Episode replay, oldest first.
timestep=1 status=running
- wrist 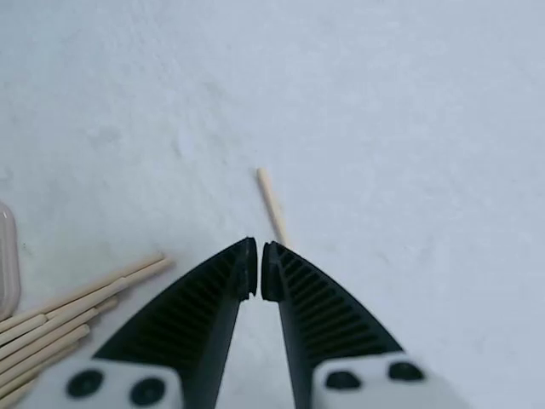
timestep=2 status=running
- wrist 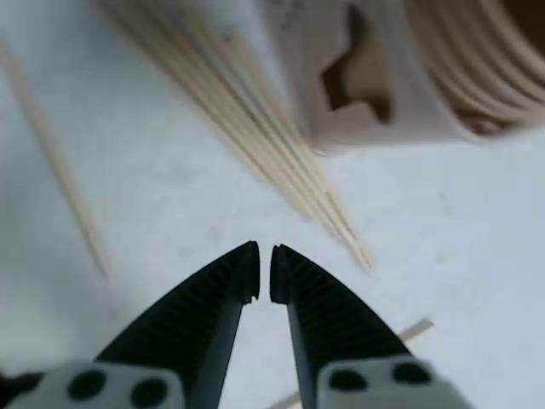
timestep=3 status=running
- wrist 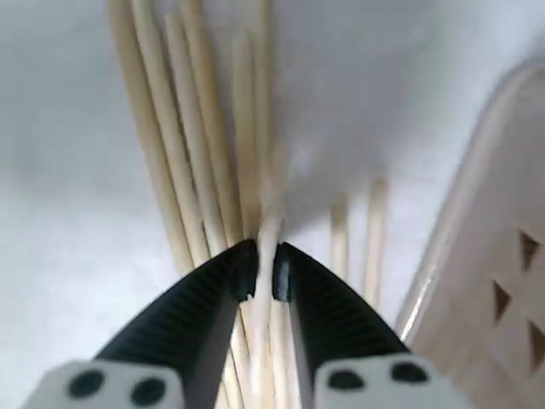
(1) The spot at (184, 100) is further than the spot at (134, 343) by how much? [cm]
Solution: Around 3.8 cm
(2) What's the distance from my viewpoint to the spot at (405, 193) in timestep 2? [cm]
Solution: Around 30.0 cm
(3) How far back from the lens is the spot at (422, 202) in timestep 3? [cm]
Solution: Around 14.8 cm
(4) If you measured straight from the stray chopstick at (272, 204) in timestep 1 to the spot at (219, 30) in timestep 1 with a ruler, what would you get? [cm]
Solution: Around 10.6 cm
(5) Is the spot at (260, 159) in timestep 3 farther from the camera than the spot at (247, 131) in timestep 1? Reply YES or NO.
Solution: NO
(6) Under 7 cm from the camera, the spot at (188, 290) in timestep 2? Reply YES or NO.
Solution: NO
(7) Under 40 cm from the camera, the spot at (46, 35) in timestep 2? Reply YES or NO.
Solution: YES
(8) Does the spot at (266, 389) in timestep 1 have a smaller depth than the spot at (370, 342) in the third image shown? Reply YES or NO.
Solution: NO
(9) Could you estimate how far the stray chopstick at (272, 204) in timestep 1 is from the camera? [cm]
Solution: Around 21.0 cm
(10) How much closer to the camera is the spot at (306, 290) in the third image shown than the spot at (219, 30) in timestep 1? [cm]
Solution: 11.5 cm
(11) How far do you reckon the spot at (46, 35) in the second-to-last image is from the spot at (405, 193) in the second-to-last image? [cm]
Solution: Around 26.7 cm
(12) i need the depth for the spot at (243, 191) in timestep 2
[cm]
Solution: Around 27.1 cm
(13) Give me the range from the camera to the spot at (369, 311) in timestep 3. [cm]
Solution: Around 9.9 cm
